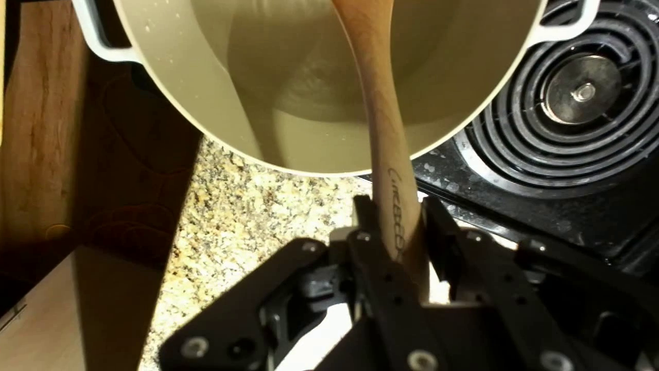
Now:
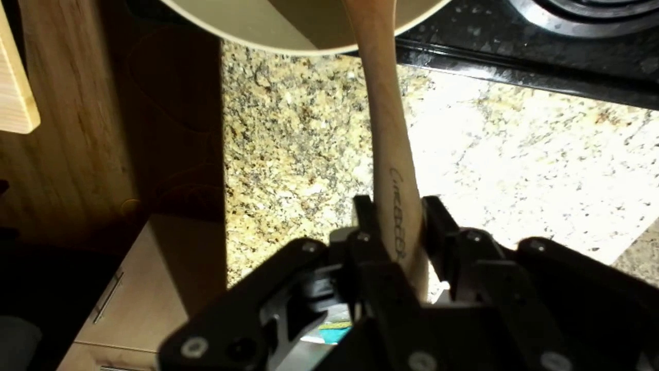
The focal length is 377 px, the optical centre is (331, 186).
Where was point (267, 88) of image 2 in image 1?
[240, 168]
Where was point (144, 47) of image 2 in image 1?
[125, 82]
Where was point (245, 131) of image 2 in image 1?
[208, 199]
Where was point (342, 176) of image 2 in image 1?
hidden
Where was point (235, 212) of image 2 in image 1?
[175, 273]
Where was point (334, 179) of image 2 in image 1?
hidden
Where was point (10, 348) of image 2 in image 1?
out of view
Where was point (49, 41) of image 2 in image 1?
[28, 52]
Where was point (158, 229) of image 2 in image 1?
[82, 263]
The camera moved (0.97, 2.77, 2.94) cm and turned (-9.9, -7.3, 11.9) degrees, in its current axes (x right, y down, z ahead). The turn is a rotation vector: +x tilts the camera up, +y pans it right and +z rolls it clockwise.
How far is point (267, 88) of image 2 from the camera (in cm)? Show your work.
Same point in image 1: (240, 168)
Lens distortion: small
Corrected for the turn = (240, 168) rotated by (9.9, 7.3, -11.9) degrees = (280, 117)
Disparity in y = 117 - 88 = 29 px
Pixels from centre = 117 - 186 = -69 px
Depth = (focal length × move down - pixels from centre × move ahead) / disparity = (377 × 2.77 - (-69) × 2.94) / 29 = (1044.29 - (-202.86)) / 29 = 1247.15 / 29 = 43.0 cm
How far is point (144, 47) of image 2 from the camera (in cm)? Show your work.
Same point in image 1: (125, 82)
Lens distortion: small
Corrected for the turn = (125, 82) rotated by (9.9, 7.3, -11.9) degrees = (151, 58)
Disparity in y = 58 - 47 = 11 px
Pixels from centre = 58 - 186 = -128 px
Depth = (focal length × move down - pixels from centre × move ahead) / disparity = (377 × 2.77 - (-128) × 2.94) / 11 = (1044.29 - (-376.32)) / 11 = 1420.61 / 11 = 129.1 cm
